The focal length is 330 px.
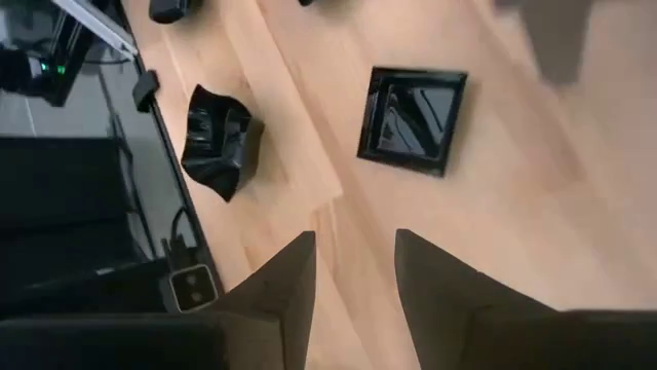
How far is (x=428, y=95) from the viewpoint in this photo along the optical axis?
0.688 ft

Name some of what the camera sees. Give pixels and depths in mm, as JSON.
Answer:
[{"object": "wavy plate", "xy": [219, 141], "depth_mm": 303}]

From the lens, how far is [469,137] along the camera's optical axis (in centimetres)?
20.6

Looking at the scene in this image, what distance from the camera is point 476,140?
8.01 inches

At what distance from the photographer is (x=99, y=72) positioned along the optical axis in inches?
93.80

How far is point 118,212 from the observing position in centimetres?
212.8

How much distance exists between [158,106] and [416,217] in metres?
0.346

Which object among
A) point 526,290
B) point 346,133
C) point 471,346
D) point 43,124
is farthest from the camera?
point 43,124

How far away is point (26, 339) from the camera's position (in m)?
0.035

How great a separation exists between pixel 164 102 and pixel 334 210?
26.9 centimetres

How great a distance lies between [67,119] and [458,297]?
330.0 centimetres

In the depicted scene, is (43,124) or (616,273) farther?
(43,124)

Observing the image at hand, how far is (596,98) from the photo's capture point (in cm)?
16.8

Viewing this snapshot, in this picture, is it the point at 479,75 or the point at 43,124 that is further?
the point at 43,124

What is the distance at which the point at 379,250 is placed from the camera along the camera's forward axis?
24.9 cm

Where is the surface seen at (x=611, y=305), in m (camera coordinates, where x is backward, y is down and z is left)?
(-0.171, 0.061, -0.148)

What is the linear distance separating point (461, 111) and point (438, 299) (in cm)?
16.3

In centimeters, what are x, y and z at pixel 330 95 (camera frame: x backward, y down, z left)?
(-26.3, -7.2, -0.4)
